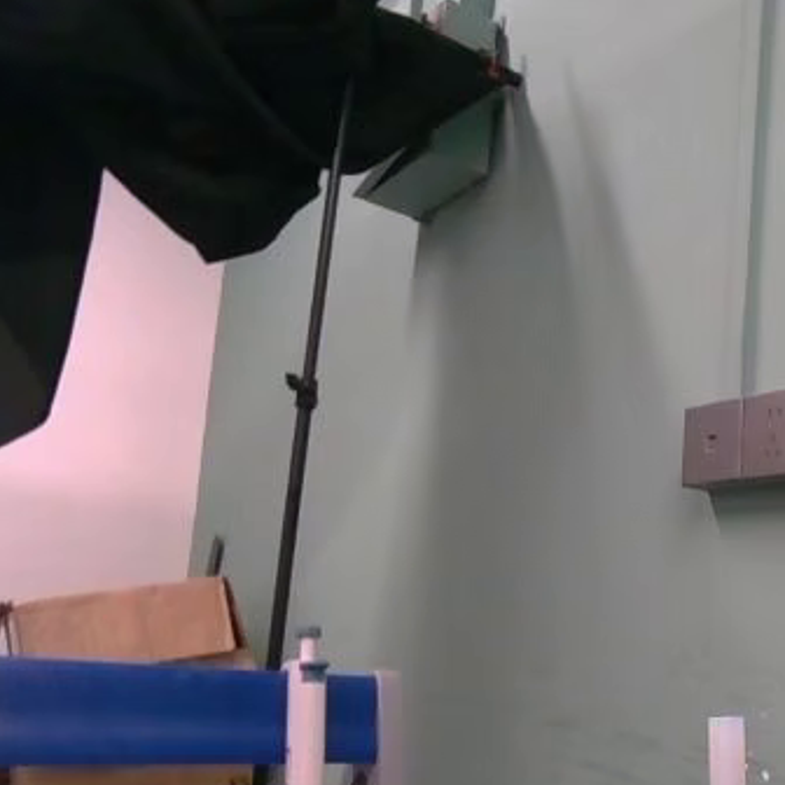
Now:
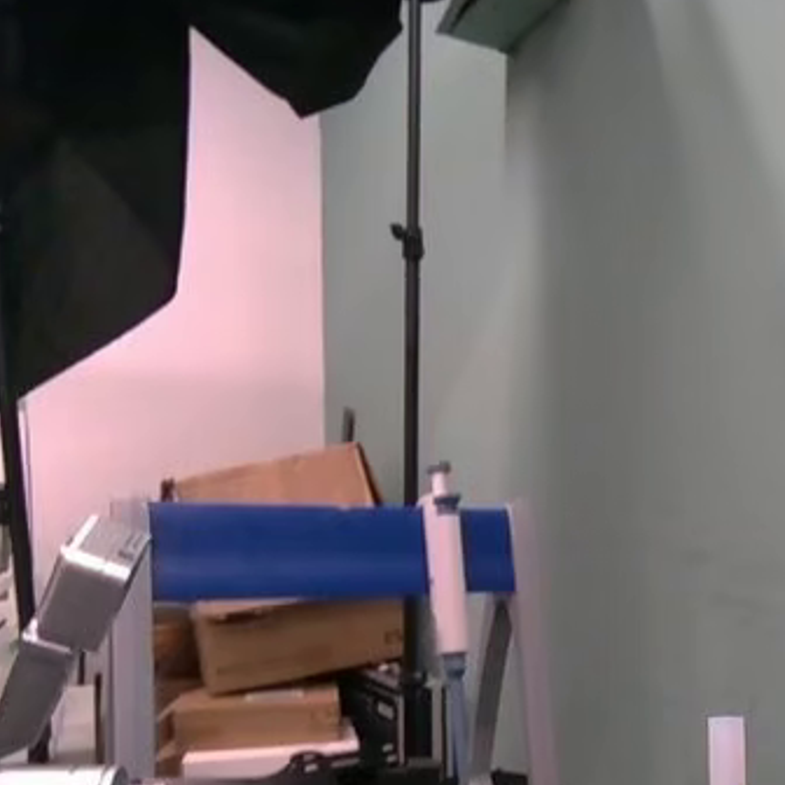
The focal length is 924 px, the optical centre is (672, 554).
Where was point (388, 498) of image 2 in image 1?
[252, 641]
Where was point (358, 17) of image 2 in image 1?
[275, 177]
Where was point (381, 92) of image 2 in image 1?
[292, 248]
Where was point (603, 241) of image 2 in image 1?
[498, 407]
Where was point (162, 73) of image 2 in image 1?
[65, 206]
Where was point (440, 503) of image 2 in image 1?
[306, 669]
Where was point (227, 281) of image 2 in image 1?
[105, 400]
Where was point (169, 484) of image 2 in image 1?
[6, 608]
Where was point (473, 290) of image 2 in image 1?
[363, 437]
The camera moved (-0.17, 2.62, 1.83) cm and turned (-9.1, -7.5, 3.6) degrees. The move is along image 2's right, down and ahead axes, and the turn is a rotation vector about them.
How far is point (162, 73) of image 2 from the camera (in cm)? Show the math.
In image 1: (65, 206)
Lens distortion: too large to triangulate
Depth by eye ~ 115.3 cm
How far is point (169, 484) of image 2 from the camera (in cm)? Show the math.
In image 1: (6, 608)
Lens distortion: too large to triangulate
Depth by eye ~ 180.3 cm
